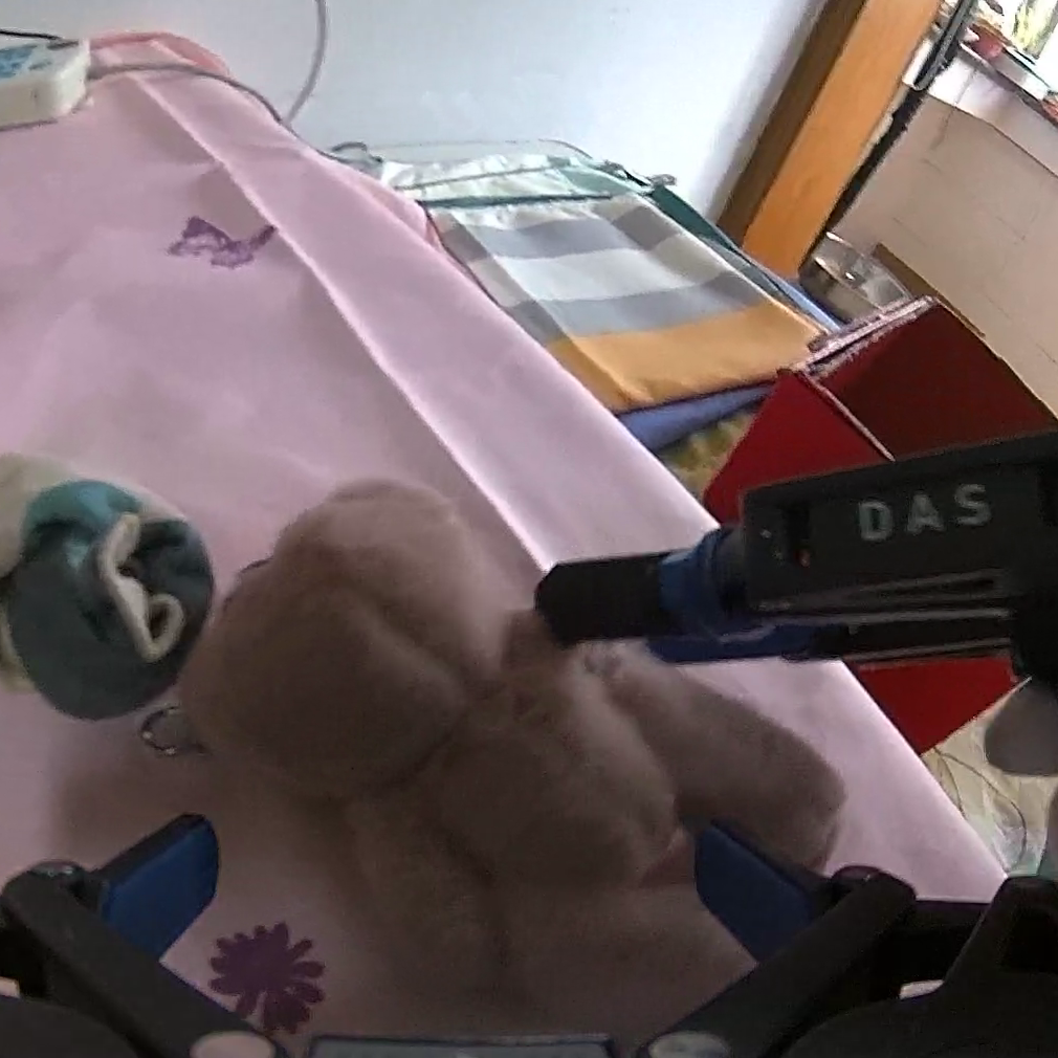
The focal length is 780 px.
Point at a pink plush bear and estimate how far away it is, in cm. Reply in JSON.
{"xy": [507, 788], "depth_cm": 15.0}
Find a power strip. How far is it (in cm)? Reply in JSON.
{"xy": [24, 83], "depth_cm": 31.4}
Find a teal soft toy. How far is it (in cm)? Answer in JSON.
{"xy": [83, 589], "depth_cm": 14.7}
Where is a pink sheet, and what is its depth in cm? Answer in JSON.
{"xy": [48, 329], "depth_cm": 24.0}
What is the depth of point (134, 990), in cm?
6.7
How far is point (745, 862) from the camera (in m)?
0.12
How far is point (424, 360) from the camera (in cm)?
27.9
